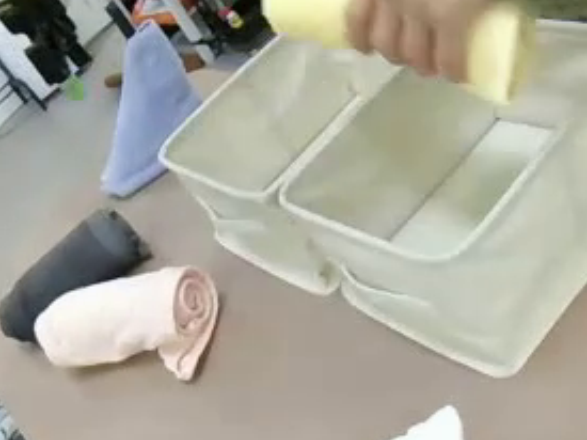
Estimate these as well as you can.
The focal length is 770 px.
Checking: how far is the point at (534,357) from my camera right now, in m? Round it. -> 0.60 m.
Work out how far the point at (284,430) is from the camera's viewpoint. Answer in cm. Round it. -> 67 cm.
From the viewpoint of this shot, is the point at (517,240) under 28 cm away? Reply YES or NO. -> NO.
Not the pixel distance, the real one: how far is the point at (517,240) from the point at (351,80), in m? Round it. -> 0.47 m.
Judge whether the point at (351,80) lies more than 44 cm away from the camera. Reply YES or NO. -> YES.
